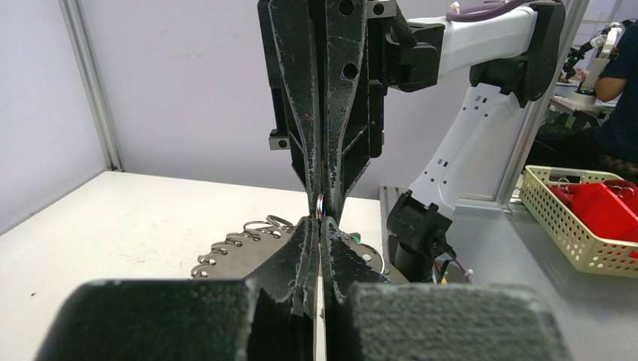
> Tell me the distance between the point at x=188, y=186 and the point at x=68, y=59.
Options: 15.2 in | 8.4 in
15.2 in
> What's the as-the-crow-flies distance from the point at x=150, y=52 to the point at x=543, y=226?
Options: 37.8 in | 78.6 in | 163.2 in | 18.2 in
37.8 in
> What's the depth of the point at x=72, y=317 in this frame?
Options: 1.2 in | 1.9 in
1.2 in
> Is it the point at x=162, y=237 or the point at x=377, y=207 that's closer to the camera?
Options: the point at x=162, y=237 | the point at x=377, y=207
the point at x=162, y=237
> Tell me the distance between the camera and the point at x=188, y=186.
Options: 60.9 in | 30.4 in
30.4 in
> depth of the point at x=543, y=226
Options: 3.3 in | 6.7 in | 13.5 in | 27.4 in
27.4 in
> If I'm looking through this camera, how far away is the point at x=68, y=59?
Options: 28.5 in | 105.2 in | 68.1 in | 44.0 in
28.5 in
